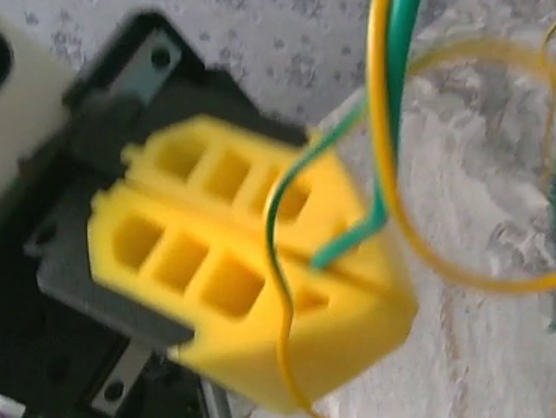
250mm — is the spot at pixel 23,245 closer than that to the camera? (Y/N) Y
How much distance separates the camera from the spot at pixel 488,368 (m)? The depth is 0.378m.
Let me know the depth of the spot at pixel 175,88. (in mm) 137mm from the camera.
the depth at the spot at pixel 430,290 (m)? 0.448m from the camera.
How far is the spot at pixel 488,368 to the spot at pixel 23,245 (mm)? They're about 327mm apart.
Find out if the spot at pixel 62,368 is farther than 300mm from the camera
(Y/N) N
